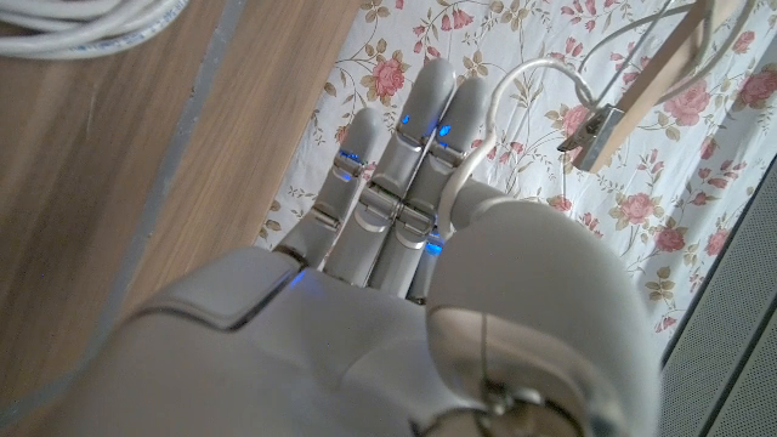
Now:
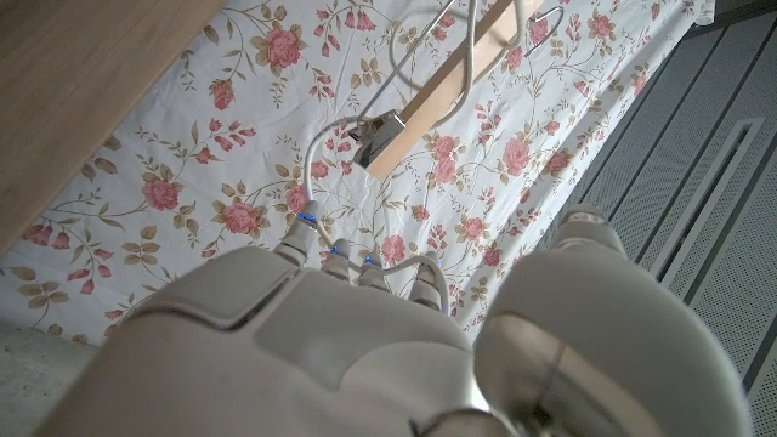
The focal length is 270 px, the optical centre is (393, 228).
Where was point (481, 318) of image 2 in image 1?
[671, 319]
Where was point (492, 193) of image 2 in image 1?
[657, 157]
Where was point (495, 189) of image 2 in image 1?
[662, 151]
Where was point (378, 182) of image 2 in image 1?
[503, 181]
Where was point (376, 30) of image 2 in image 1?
[475, 21]
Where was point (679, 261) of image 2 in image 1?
out of view
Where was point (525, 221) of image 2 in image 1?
[718, 182]
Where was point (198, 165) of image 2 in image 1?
hidden
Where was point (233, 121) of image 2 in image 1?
hidden
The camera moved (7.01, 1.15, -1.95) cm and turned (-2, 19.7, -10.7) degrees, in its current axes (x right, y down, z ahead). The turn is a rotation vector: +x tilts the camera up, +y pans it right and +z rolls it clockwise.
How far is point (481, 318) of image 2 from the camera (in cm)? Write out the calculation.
Match in image 1: (671, 319)
Lens distortion: small
Corrected for the turn = (671, 319) rotated by (2, -19.7, 10.7) degrees = (509, 321)
Disparity in x = 509 - 481 = 28 px
Pixels from centre = 509 - 393 = 116 px
Depth = (focal length * move right - pixels from centre * move ahead) / disparity = (270 * 7.01 - 116 * (-1.95)) / 28 = (1892.7 - (-226.2)) / 28 = 2118.9 / 28 = 75.7 cm
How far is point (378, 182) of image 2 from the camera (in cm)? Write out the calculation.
Match in image 1: (503, 181)
Lens distortion: small
Corrected for the turn = (503, 181) rotated by (2, -19.7, 10.7) degrees = (412, 187)
Disparity in x = 412 - 378 = 34 px
Pixels from centre = 412 - 393 = 19 px
Depth = (focal length * move right - pixels from centre * move ahead) / disparity = (270 * 7.01 - 19 * (-1.95)) / 34 = (1892.7 - (-37.05)) / 34 = 1929.75 / 34 = 56.8 cm
